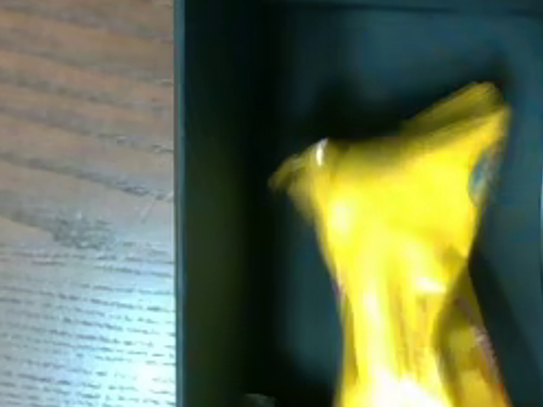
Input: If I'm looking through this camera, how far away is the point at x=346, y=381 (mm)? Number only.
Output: 185
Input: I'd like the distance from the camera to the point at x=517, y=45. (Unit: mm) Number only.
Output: 204
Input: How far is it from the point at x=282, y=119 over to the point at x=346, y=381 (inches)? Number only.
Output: 3.2
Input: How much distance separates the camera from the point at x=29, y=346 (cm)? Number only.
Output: 25.4
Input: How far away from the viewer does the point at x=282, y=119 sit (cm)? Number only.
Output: 22.1
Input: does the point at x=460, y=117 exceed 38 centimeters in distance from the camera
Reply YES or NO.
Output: NO.
